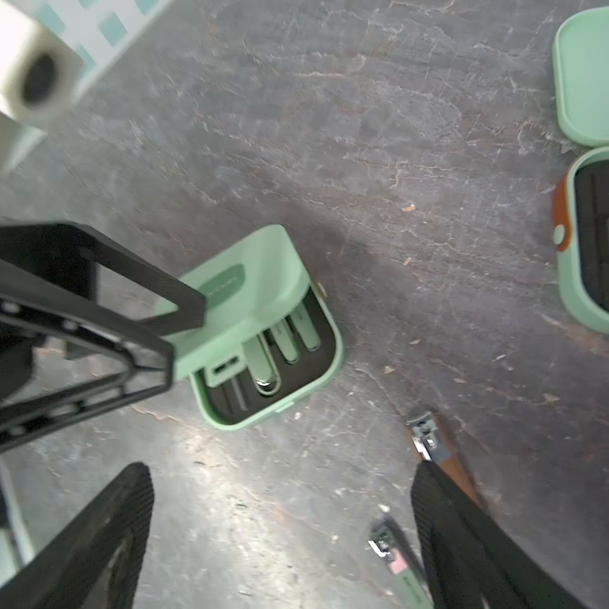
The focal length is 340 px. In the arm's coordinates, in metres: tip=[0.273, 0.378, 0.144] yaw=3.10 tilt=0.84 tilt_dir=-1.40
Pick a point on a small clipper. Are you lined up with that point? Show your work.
Small clipper: at (390, 548)
Spot straight below the gripper: (334, 458)
Error right in the image ≈ 0.030 m
Error up in the image ≈ -0.044 m
Image right, in the arm's axes = (cos(yaw), sin(yaw)) = (cos(3.10), sin(3.10)) = (-0.999, 0.042)
Image up, in the arm's axes = (-sin(yaw), cos(yaw)) = (-0.042, -0.999)
Move = error right × image right + error up × image up = 0.030 × (-0.999, 0.042) + (-0.044) × (-0.042, -0.999) = (-0.028, 0.045) m
Goal = tip + move = (0.273, 0.378) + (-0.028, 0.045) = (0.245, 0.423) m
Length of the move = √((-0.028)² + 0.045²) = 0.053 m
Lined up (within 0.02 m)? 0.053 ≥ 0.02, so no
